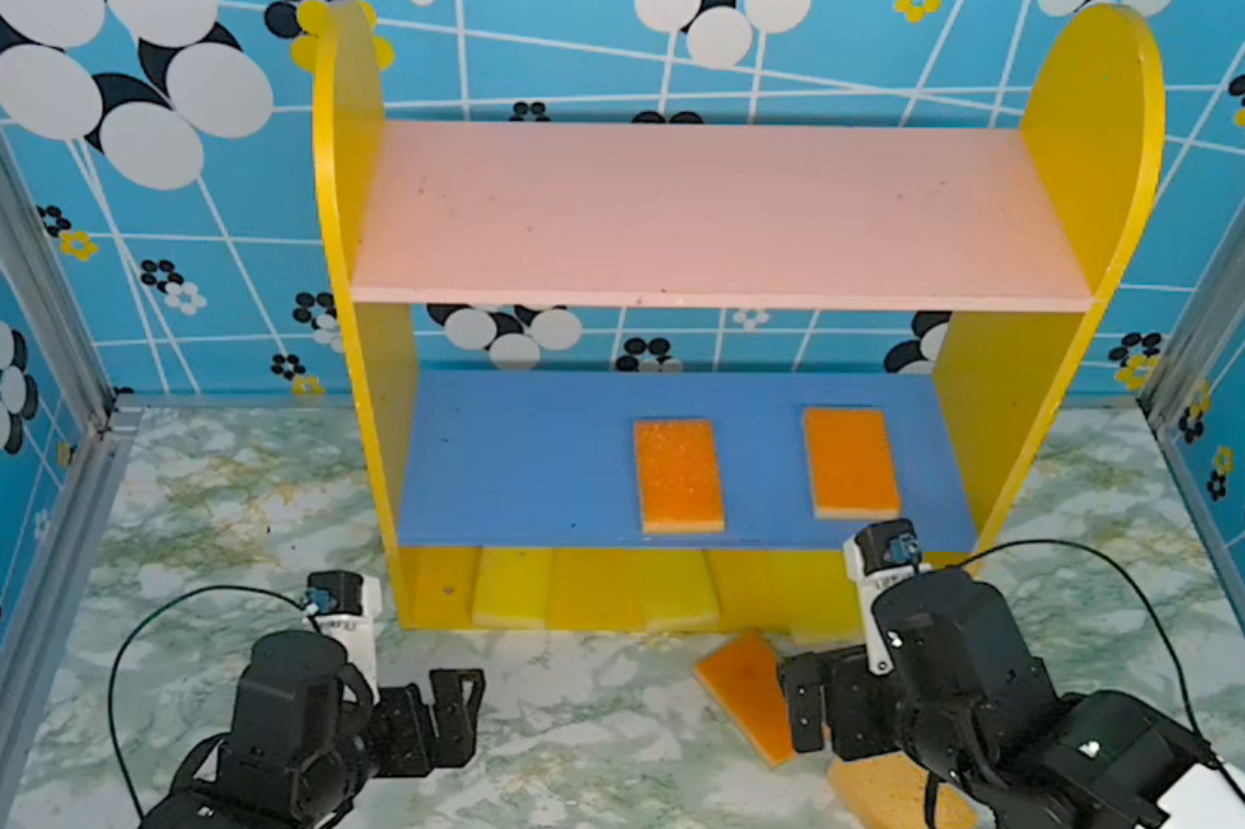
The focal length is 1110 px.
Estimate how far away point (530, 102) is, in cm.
101.0
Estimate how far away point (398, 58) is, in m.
0.97
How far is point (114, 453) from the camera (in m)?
1.21
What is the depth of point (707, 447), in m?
0.97
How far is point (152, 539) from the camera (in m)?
1.12
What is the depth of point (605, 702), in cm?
99.8
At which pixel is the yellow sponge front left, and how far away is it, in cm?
(513, 587), 105.4 cm
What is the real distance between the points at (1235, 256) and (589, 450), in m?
0.67
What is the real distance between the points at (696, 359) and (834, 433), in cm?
28.6
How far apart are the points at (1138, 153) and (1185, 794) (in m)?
0.38
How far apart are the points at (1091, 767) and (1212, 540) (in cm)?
76.0
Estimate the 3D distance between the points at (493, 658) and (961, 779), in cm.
50.9
